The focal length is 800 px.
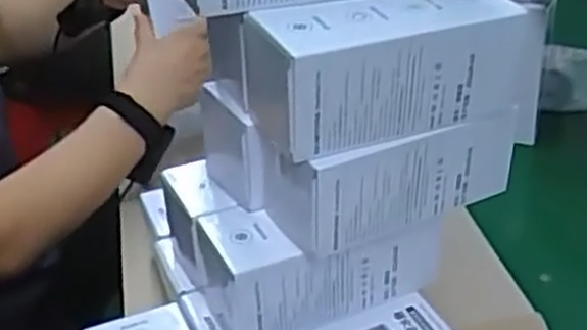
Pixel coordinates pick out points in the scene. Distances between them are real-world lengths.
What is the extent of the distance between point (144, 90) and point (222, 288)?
0.50m

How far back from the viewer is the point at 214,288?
60.5 centimetres

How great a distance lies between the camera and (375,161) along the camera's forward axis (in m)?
0.50

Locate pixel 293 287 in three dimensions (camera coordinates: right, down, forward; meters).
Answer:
(0.000, 0.088, 0.574)

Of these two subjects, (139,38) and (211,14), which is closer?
(211,14)

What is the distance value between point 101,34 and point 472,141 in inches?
25.07

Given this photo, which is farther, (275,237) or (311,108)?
(275,237)

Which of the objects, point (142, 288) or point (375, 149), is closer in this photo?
point (375, 149)

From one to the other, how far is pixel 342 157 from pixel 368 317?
5.79 inches

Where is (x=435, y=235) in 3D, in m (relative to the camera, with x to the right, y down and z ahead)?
(0.103, 0.051, 0.575)

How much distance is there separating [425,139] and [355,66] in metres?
0.08

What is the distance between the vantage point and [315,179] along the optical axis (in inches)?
19.25

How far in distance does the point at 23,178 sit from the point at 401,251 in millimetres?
385

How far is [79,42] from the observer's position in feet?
3.48

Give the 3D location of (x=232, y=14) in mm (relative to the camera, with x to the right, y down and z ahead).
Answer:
(-36, -89, 487)

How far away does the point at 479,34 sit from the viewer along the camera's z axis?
492mm

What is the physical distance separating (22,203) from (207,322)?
0.28m

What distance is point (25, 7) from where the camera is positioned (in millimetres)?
1063

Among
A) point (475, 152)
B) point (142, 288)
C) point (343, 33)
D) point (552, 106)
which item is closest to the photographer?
point (343, 33)

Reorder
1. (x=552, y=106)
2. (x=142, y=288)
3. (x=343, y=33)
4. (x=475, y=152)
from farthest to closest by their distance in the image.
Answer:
(x=552, y=106) → (x=142, y=288) → (x=475, y=152) → (x=343, y=33)

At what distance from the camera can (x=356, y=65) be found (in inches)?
18.20

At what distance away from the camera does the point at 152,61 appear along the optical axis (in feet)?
3.33

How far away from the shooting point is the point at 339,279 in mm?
563
